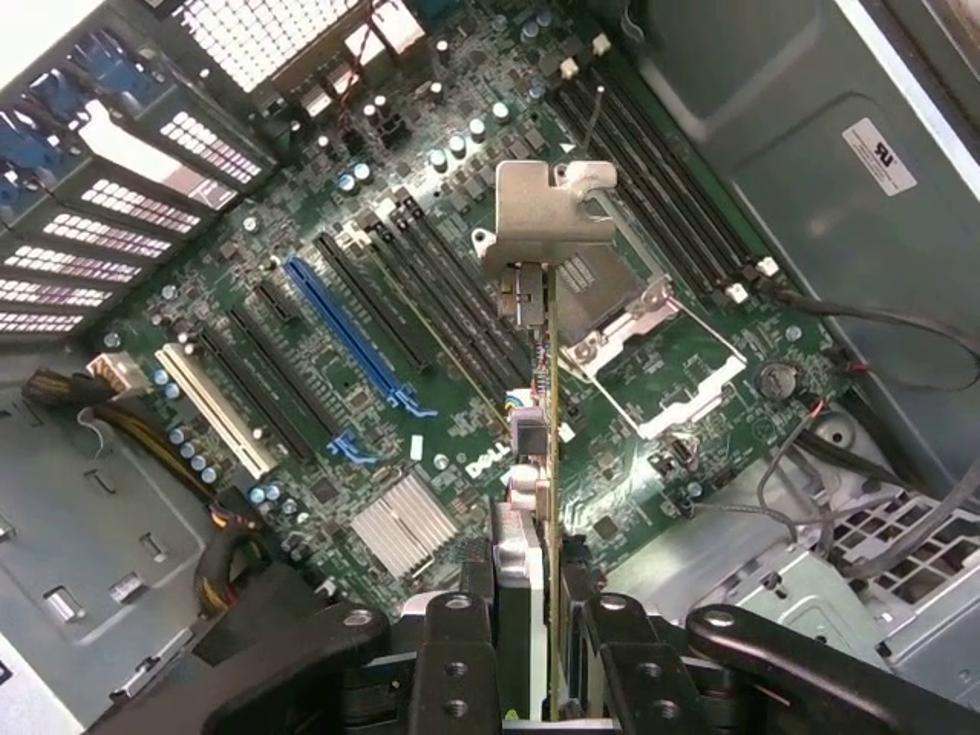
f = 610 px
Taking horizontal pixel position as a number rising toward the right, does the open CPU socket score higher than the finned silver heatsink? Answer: yes
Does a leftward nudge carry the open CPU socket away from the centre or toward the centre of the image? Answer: toward the centre
